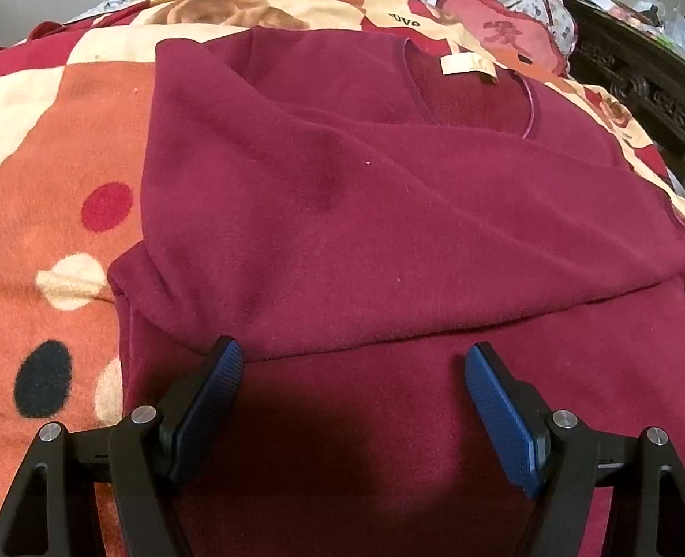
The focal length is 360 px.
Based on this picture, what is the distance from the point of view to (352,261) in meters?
0.13

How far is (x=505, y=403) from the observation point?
0.08 meters

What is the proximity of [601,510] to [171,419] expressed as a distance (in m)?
0.15

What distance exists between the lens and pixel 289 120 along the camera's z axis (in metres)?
0.15

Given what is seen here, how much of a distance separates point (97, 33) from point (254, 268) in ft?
0.80

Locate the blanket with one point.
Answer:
[11,240]

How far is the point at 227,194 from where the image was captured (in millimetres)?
130

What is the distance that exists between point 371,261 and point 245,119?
0.08 meters

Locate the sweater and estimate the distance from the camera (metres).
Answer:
[358,205], 0.139 metres

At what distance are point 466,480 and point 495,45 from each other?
0.87 meters

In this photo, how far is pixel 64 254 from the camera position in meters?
0.12

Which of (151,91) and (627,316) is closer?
(627,316)

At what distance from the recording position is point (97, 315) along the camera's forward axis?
111 millimetres

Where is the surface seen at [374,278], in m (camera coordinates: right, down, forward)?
(0.011, 0.000, 0.125)

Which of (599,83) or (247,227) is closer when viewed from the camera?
(247,227)

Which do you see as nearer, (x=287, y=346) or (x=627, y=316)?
(x=287, y=346)

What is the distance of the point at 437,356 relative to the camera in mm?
121

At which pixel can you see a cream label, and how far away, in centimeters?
(467, 67), 20.9 centimeters

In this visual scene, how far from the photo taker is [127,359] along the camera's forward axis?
0.10m

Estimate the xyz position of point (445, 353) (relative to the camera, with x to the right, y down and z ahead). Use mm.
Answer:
(37, 27, 123)
